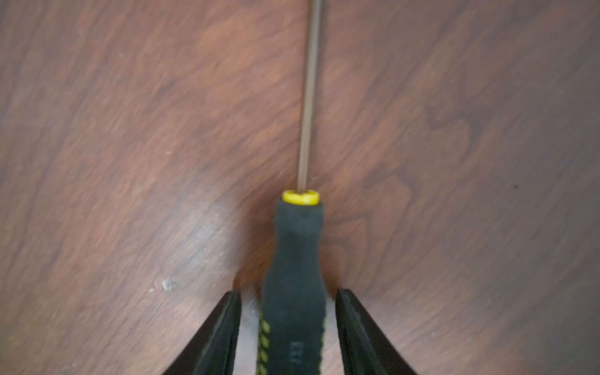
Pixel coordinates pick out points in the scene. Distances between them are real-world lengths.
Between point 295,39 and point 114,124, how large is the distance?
0.076 m

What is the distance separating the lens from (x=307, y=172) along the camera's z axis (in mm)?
88

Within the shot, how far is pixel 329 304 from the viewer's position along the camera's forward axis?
10.2 cm

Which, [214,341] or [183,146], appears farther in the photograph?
[183,146]

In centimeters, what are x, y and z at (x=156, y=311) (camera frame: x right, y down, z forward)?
(-6.3, 5.5, 9.8)

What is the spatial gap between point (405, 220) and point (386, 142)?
1.37 inches

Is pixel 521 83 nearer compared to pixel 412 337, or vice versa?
pixel 521 83

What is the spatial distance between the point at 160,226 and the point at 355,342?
0.086 m

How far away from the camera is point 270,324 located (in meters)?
0.077

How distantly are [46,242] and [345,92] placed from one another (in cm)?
13.8

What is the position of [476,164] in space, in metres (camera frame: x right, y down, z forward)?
(0.081, -0.009, 0.092)

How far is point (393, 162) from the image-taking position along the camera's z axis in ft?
0.296

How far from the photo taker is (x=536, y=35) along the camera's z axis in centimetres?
8.4

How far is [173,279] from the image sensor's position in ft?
0.312

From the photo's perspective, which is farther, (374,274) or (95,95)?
(374,274)

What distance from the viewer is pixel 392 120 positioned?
0.285 ft

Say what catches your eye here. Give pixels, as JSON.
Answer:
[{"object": "screwdriver", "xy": [297, 253]}]

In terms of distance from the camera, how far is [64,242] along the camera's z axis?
89mm
